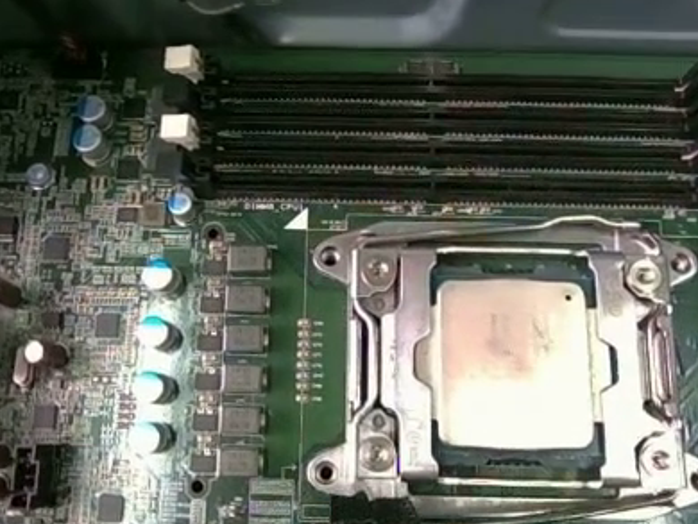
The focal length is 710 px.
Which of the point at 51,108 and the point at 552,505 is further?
the point at 51,108

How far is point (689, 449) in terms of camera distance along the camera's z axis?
182 mm

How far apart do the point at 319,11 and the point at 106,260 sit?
3.60 inches

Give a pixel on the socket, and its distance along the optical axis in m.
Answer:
[518, 360], 0.178 m

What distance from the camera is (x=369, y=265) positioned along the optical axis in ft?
0.607

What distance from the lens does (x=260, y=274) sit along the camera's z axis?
187mm

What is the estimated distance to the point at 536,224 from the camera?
19.3 centimetres

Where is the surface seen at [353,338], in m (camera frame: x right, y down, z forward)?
(0.001, 0.020, 0.183)

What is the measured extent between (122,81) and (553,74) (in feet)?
0.410

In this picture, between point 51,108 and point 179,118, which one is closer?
point 179,118

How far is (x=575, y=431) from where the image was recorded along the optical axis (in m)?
0.175

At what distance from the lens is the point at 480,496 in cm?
17.7

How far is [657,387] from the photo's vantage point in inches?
7.06

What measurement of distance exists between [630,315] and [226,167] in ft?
0.375

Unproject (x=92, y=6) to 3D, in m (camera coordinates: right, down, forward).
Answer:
(-0.069, -0.069, 0.188)

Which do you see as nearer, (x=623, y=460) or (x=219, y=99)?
(x=623, y=460)

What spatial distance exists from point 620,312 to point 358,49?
10.4 cm

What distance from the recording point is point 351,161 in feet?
0.646
